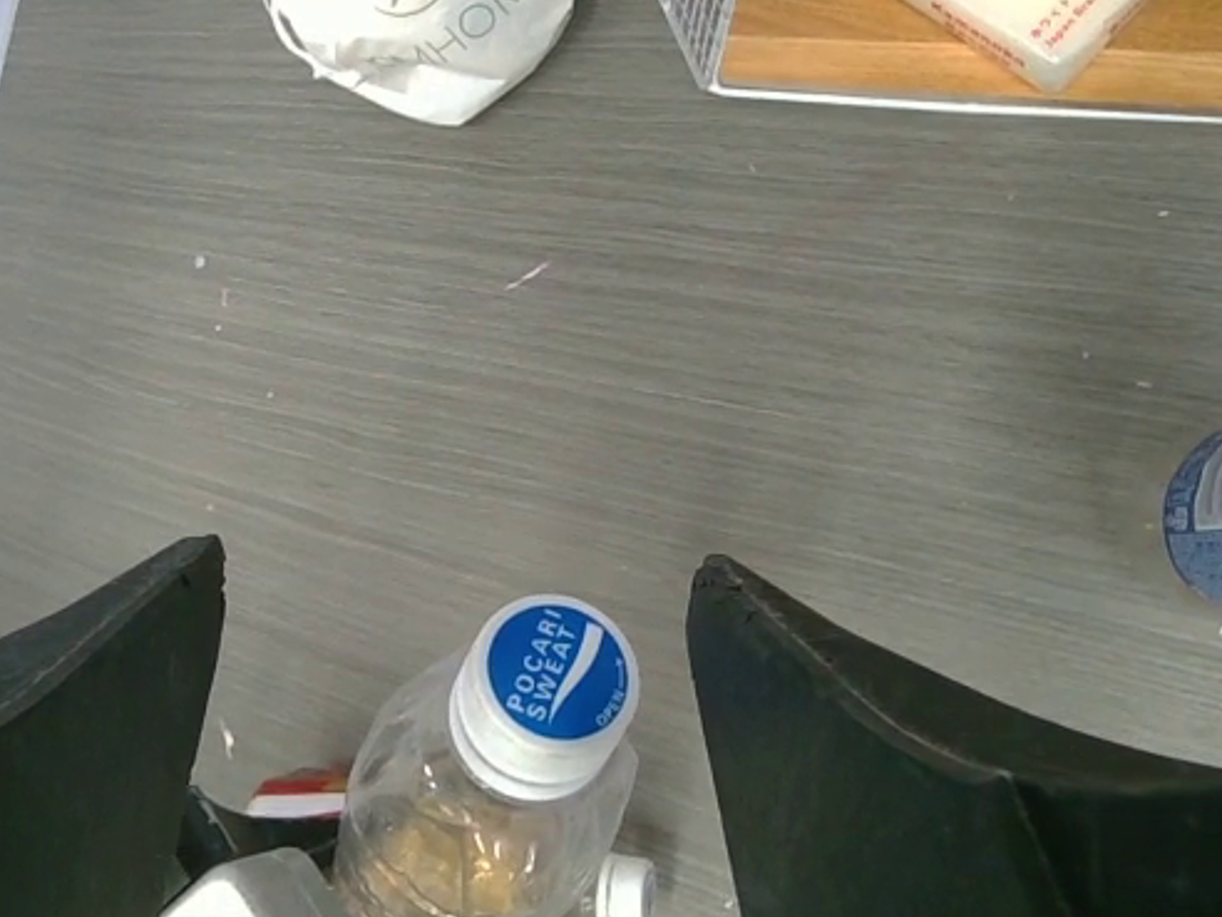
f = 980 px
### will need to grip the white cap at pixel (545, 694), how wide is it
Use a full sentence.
A grasp on the white cap at pixel (545, 694) requires a jaw opening of about 2.9 cm.

